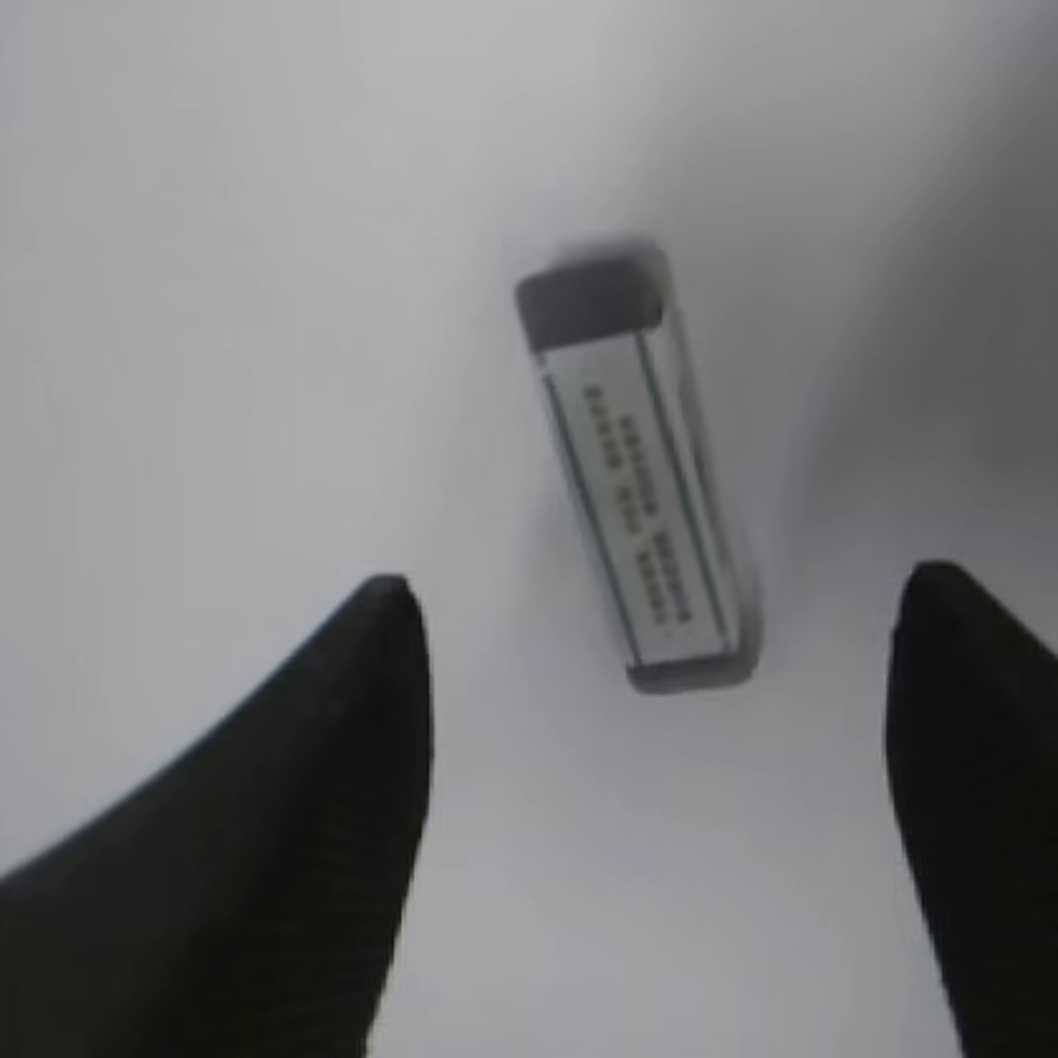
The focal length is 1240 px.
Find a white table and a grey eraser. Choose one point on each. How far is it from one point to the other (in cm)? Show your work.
White table: at (167, 178), depth ≈ 14.6 cm
Grey eraser: at (632, 481), depth ≈ 14.6 cm
Gap in the image plane ≈ 6.5 cm
Depth gap = 14.6 - 14.6 = 0.0 cm
Distance = √(gap in the image plane² + depth gap²) = √(6.5² + 0.0²) = 6.5 cm
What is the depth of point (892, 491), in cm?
15.5
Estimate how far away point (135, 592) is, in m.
0.17
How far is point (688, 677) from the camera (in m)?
0.16
